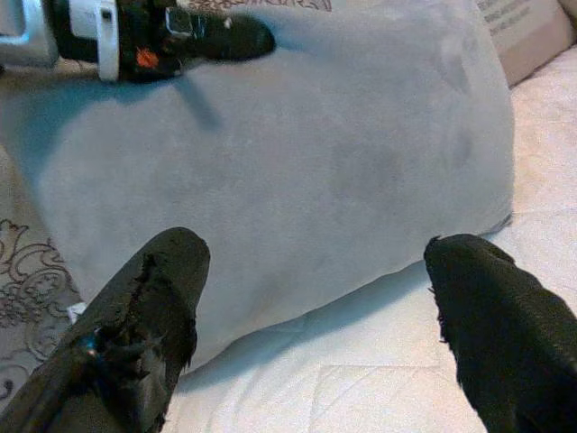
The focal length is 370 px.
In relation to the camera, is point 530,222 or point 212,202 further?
point 530,222

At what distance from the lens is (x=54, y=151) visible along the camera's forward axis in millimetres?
234

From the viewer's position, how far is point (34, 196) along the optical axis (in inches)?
9.55

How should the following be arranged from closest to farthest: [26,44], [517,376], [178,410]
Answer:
[517,376], [26,44], [178,410]

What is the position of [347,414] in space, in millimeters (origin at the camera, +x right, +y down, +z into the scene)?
(41, 138, 251)

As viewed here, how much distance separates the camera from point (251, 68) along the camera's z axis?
25.7cm

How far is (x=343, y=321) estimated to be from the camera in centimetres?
31.1

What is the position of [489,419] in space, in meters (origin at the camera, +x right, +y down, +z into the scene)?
(0.040, 0.040, 0.072)

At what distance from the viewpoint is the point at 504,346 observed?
0.068 metres

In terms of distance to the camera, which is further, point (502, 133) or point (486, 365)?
point (502, 133)

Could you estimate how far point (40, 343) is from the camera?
299mm

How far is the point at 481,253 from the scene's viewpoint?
3.26 inches

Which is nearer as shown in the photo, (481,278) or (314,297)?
(481,278)

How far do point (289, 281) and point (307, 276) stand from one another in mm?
15

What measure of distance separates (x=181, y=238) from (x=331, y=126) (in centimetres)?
18.7

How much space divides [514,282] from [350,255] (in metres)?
0.213

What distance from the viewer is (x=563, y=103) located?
22.58 inches

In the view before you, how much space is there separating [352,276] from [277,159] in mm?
114

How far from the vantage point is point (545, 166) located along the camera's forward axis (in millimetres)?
443

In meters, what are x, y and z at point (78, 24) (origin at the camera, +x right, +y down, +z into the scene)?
(-0.117, -0.106, 0.205)

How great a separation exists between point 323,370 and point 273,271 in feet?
0.288

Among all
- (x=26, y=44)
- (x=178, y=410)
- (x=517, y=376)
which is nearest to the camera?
(x=517, y=376)

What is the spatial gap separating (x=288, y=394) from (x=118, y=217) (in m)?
0.174
